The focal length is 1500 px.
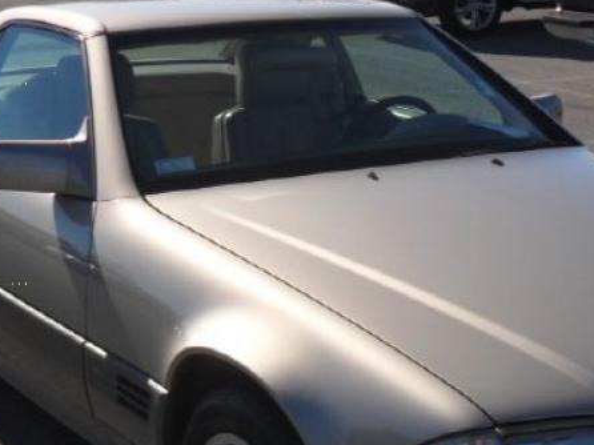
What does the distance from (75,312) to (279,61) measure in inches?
42.4

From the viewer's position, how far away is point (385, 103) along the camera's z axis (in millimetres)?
4892

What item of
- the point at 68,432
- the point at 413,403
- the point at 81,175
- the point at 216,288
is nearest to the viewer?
the point at 413,403

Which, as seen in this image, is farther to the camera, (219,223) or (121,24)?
(121,24)

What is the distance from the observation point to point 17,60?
17.2ft

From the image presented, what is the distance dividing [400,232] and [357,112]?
3.16ft

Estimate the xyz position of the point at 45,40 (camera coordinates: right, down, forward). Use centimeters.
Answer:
(-82, -59, 507)

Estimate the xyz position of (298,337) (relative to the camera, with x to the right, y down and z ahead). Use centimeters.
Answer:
(0, 26, 338)

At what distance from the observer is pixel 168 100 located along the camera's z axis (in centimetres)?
470

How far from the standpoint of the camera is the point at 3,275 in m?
4.77

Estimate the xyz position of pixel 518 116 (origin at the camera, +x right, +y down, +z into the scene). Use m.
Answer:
(0.75, -0.36, 5.05)

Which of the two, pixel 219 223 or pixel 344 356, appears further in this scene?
pixel 219 223

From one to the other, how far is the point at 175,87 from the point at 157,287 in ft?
3.56

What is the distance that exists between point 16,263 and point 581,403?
2.20 metres

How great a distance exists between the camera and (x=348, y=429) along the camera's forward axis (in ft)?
10.3

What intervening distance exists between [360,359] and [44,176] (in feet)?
4.76

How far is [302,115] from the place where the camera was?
471 cm

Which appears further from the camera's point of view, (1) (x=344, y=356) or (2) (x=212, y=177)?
(2) (x=212, y=177)

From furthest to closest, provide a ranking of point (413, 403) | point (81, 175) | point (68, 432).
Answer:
point (68, 432), point (81, 175), point (413, 403)

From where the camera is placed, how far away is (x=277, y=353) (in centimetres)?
338

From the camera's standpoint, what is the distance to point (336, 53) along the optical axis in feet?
16.1

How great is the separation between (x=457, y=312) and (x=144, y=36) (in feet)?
5.82

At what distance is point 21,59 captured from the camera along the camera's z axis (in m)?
5.23
